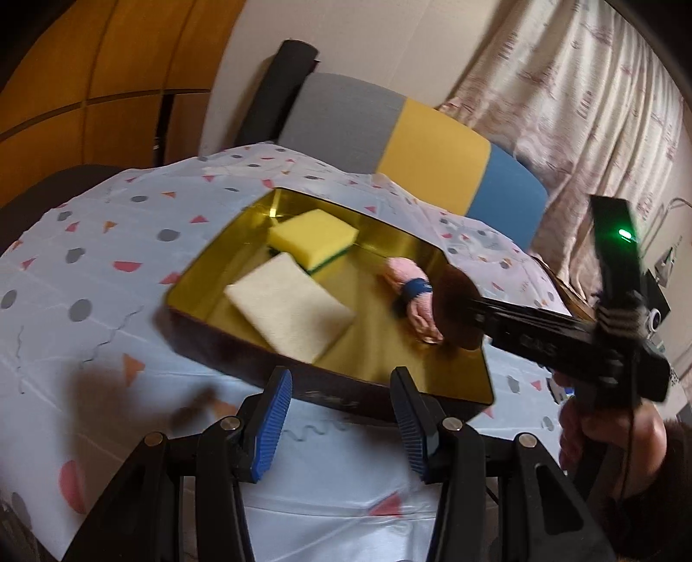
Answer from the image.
Input: Looking at this photo, what's the depth of the spot at pixel x=525, y=346, in inches? Digits only.
Output: 4.4
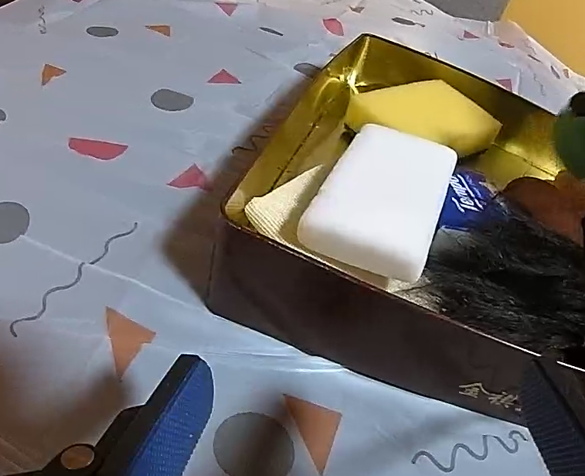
Input: Looking at this photo, what's the depth of the spot at pixel x=577, y=217, in inches? Digits only.
Output: 10.1
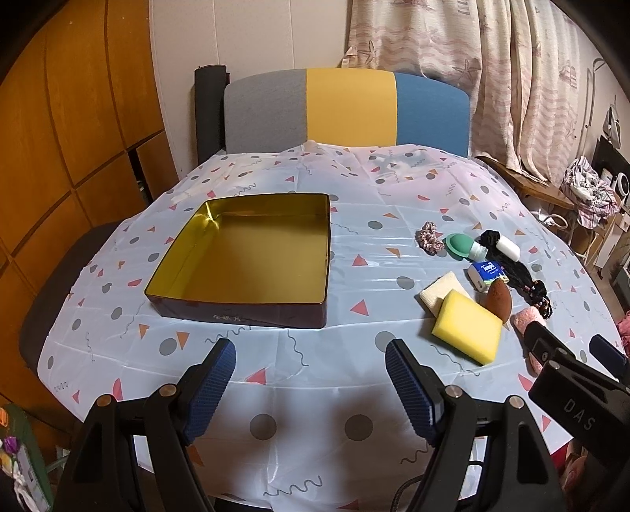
Input: Looking at this photo, what's the depth of the spot at pixel x=331, y=403, in inches? Digits only.
Output: 9.6
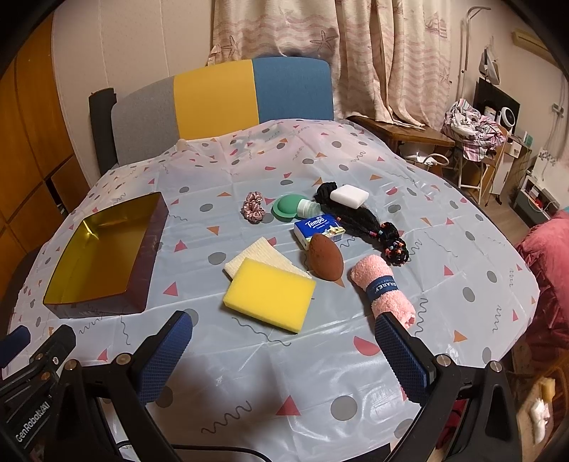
Input: Looking at this photo, what's the depth of the spot at pixel x=403, y=374, in inches? Digits only.
Output: 2.8
